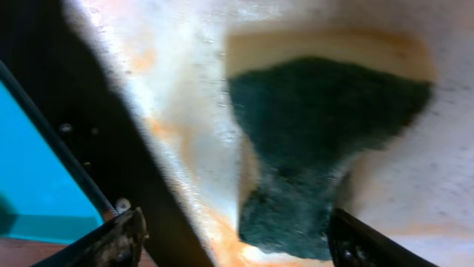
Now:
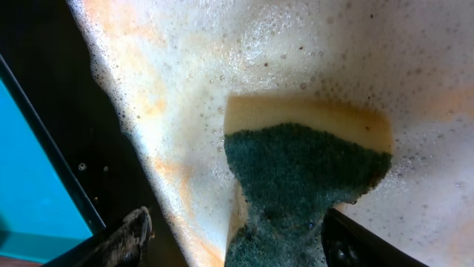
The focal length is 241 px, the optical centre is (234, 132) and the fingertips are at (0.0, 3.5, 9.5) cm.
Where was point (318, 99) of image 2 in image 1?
[335, 26]
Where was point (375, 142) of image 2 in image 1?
[414, 69]
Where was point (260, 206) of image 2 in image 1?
[273, 163]
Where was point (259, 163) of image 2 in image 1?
[269, 111]
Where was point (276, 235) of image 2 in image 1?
[292, 193]
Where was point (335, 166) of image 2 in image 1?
[363, 104]
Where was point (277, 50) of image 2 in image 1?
out of view
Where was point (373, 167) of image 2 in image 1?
[414, 100]
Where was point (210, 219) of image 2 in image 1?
[217, 185]
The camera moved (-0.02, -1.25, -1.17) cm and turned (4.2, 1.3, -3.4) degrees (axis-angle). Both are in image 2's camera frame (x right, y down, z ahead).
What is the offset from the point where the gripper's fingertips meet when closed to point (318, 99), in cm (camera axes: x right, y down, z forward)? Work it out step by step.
Match in image 1: (335, 26)
Lens distortion: small
Without the rotation = (335, 26) rotated by (-4.2, -1.3, 3.4) degrees = (331, 53)
Disparity in y = 53 - 99 = -46 px
Pixels from centre = 53 - 132 = -79 px
Depth = (focal length * move down - pixels from centre * move ahead) / disparity = (241 * (-1.25) - (-79) * (-1.17)) / (-46) = (-301.25 - 92.43) / (-46) = -393.68 / (-46) = 8.6 cm
Right of the camera = (x - centre x) * depth / focal length = (318 - 234) * 8.6 / 241 = 3.0 cm
Down from the camera = (y - centre y) * depth / focal length = (99 - 132) * 8.6 / 241 = -1.2 cm
From the fingertips = (right, down, depth) - fingertips = (3.0, -1.2, 8.6) - (0.0, 3.5, 9.5) = (3.0, -4.7, -0.9) cm
Would closing now pinch that exact spot? no
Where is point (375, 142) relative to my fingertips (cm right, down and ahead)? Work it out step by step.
Match in image 1: (414, 69)
Lens distortion: small
Without the rotation = (414, 69) rotated by (-4.2, -1.3, 3.4) degrees = (406, 99)
Disparity in y = 99 - 142 = -43 px
Pixels from centre = 99 - 132 = -33 px
Depth = (focal length * move down - pixels from centre * move ahead) / disparity = (241 * (-1.25) - (-33) * (-1.17)) / (-43) = (-301.25 - 38.61) / (-43) = -339.86 / (-43) = 7.9 cm
Right of the camera = (x - centre x) * depth / focal length = (375 - 234) * 7.9 / 241 = 4.6 cm
Down from the camera = (y - centre y) * depth / focal length = (142 - 132) * 7.9 / 241 = 0.3 cm
From the fingertips = (right, down, depth) - fingertips = (4.6, 0.3, 7.9) - (0.0, 3.5, 9.5) = (4.6, -3.2, -1.6) cm
Would closing now pinch that exact spot? no
